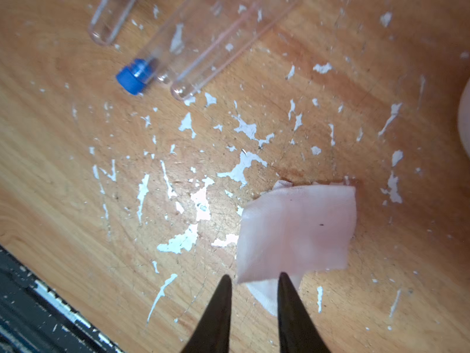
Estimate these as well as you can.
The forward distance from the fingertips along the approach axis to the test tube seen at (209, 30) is 0.101 m.
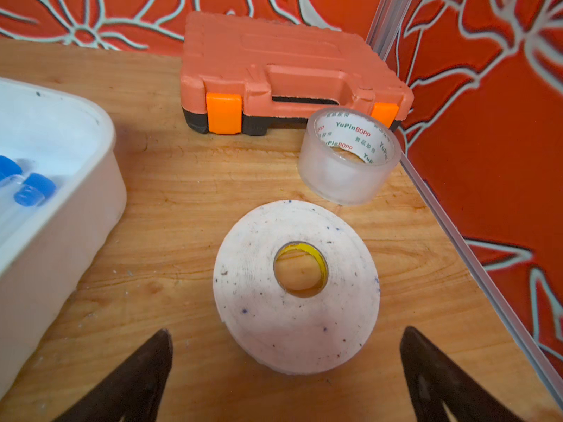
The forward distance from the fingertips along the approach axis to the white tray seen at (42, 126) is 0.120 m.
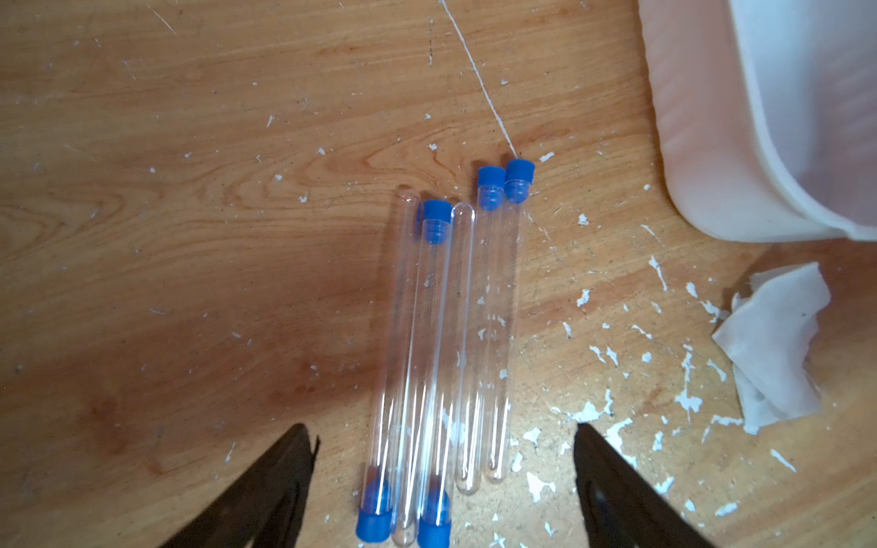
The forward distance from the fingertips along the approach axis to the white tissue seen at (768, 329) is 0.091 m.
